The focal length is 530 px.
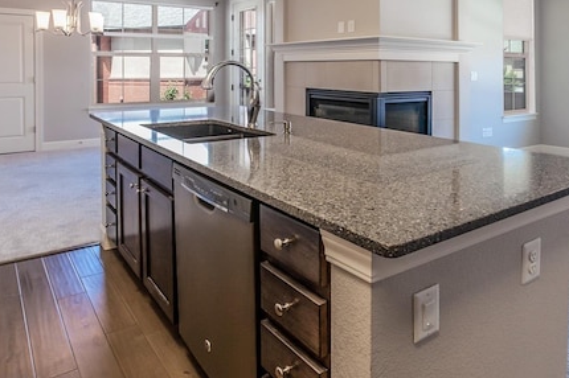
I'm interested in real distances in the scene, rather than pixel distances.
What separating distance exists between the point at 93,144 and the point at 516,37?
21.0ft

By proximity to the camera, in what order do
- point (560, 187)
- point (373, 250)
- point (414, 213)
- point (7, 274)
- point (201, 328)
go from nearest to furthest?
1. point (373, 250)
2. point (414, 213)
3. point (560, 187)
4. point (201, 328)
5. point (7, 274)

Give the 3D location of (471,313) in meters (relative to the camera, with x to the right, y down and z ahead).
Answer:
(0.47, 0.31, 1.29)

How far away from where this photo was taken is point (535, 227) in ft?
4.68

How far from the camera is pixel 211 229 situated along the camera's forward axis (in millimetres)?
1765

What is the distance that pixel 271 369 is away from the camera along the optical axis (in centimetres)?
144

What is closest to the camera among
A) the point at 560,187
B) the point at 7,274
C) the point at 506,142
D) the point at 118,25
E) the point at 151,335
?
the point at 560,187

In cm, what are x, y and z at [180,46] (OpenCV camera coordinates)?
(-172, -238, 913)

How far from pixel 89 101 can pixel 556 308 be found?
25.9ft

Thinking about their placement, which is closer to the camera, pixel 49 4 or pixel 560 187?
pixel 560 187

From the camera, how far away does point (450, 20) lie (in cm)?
533

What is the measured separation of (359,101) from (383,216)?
406 cm

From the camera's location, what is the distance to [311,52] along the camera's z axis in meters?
5.61

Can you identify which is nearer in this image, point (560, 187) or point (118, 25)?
point (560, 187)

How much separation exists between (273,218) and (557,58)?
7.20 m

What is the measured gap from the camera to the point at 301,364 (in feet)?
4.26

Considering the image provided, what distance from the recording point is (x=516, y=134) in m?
7.16

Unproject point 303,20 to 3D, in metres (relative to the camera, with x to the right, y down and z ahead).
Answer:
(0.22, -1.84, 5.81)

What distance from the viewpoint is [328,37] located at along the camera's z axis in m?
5.37

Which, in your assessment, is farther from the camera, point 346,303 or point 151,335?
point 151,335

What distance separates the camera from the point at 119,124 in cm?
294

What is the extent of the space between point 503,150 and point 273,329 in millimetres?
1112

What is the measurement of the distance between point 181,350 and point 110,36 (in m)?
7.23
